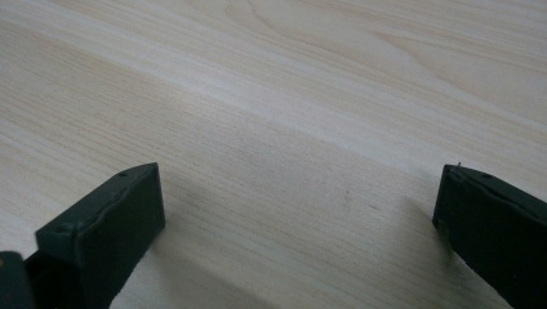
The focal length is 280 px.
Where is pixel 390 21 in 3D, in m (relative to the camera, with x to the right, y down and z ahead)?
(0.061, -0.069, 0.145)

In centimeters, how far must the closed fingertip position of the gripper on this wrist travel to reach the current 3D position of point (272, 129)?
1.9

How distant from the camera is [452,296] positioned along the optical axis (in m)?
0.086

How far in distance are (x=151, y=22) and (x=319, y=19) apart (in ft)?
0.286

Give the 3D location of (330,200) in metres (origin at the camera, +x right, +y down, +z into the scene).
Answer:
(0.021, 0.017, 0.101)

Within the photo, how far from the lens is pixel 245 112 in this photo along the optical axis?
11.8cm

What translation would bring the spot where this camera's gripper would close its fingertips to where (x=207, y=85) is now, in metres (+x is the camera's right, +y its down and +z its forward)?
(-0.038, -0.037, 0.013)

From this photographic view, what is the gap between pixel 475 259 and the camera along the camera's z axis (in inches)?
2.81

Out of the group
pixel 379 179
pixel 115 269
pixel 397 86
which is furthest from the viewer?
pixel 397 86

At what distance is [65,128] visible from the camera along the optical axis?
4.52 inches

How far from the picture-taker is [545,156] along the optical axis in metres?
0.109

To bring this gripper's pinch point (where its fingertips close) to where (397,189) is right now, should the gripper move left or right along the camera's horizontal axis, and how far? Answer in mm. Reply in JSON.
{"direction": "right", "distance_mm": 37}

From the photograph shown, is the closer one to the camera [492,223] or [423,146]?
[492,223]

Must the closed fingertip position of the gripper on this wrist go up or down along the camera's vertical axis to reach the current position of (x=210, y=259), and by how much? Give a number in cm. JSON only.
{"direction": "down", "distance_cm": 2.8}

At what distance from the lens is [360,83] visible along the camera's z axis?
12.6 centimetres

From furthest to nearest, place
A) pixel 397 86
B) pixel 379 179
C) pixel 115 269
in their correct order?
pixel 397 86 > pixel 379 179 > pixel 115 269

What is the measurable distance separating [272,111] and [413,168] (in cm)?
6.0

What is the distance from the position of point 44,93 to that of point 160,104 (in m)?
0.053

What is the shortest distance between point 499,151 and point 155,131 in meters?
0.138

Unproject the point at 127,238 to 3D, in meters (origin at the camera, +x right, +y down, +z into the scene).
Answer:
(-0.034, 0.019, 0.064)

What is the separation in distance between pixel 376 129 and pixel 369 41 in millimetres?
52

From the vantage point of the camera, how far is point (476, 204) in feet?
0.226

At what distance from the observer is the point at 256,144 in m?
0.111

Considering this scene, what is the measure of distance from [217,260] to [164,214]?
2.6 centimetres

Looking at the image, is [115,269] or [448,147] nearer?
[115,269]

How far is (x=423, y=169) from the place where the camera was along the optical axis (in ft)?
0.350

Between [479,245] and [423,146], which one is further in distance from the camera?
[423,146]
